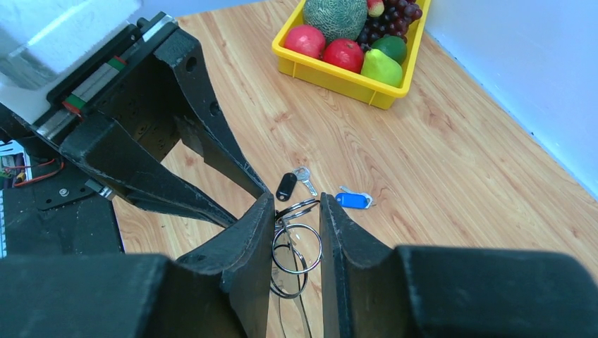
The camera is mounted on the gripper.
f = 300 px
Q: Which has the lower depth value, the spot at (x=370, y=113) or the spot at (x=94, y=282)?
A: the spot at (x=94, y=282)
Q: What is the distance between the camera and the spot at (x=137, y=229)? Use centimeters.
A: approximately 39.9 centimeters
Q: From this vantage point, how far off is the spot at (x=440, y=30)? Use centimeters.
A: approximately 69.7 centimeters
Q: Checking: how far is the spot at (x=137, y=229) from the spot at (x=300, y=197)? Use centimeters.
A: approximately 22.6 centimeters
Q: For the spot at (x=479, y=98) and the spot at (x=395, y=147), whose distance to the camera is larger?
A: the spot at (x=479, y=98)
Q: What is the depth value of the spot at (x=300, y=197)? Use centimeters.
A: approximately 45.0 centimeters
Q: Next, the distance between the spot at (x=440, y=30) and the spot at (x=94, y=282). Use centimeters.
A: approximately 82.3 centimeters
Q: Can you estimate how far the spot at (x=395, y=147) is from the spot at (x=370, y=113)? Use centimeters.
A: approximately 7.9 centimeters
